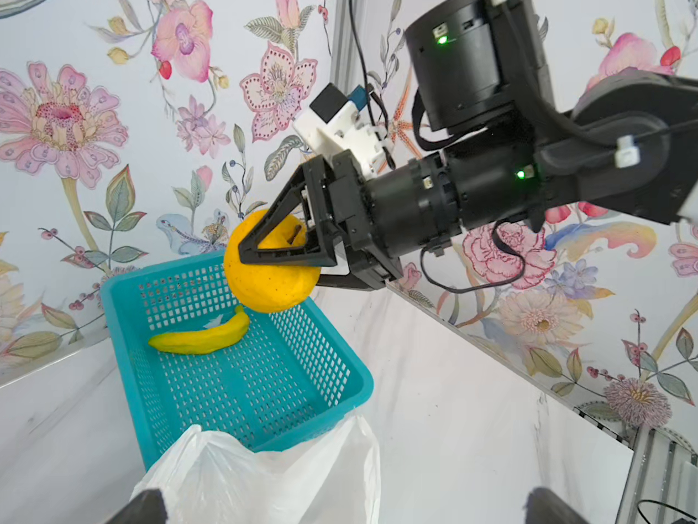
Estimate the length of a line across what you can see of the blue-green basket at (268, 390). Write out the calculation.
Actual size ~ 26.4 cm
Edge pixels: (123, 381), (334, 328)
Size in the image = sqrt((334 - 123)**2 + (381 - 328)**2) = 218 px
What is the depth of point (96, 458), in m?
0.461
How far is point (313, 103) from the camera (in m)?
0.296
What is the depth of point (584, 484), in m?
0.521
